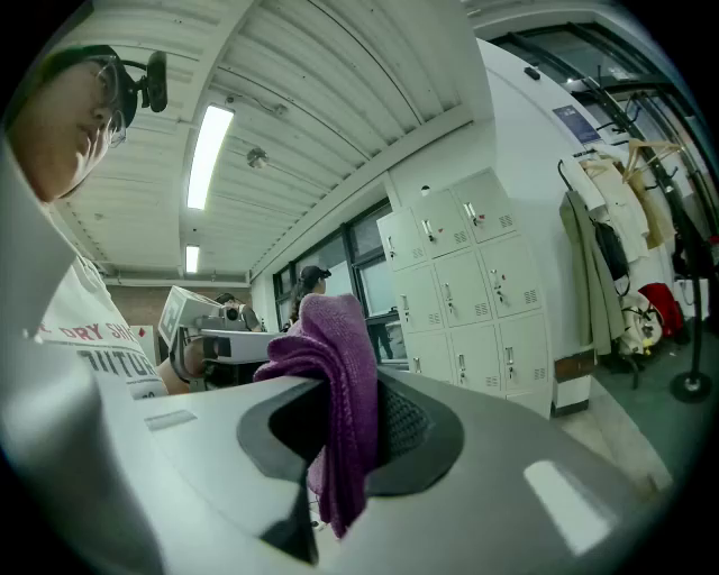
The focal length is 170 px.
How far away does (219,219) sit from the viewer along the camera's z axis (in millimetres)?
2055

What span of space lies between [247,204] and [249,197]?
0.167m

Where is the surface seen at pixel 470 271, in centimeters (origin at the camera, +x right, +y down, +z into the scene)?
(69.4, -7.6, 91.5)

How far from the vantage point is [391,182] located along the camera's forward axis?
1.754 meters

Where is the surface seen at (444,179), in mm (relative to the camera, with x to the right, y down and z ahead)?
(868, -1029, 1401)

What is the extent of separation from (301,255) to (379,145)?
2.436 metres

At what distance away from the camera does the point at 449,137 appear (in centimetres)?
131.2

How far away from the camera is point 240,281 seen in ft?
13.420

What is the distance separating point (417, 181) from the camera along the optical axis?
1.580m

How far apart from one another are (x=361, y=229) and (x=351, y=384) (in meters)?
2.543

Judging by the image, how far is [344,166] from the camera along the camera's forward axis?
1856 mm

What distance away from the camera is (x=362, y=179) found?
6.329 ft

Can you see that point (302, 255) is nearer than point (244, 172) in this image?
No

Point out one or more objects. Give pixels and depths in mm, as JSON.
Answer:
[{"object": "purple knitted cloth", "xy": [339, 365], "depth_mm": 83}]

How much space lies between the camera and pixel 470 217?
90.8 centimetres

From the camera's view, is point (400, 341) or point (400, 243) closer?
point (400, 243)

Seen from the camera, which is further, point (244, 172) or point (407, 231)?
point (244, 172)

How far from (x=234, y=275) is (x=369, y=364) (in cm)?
509.0
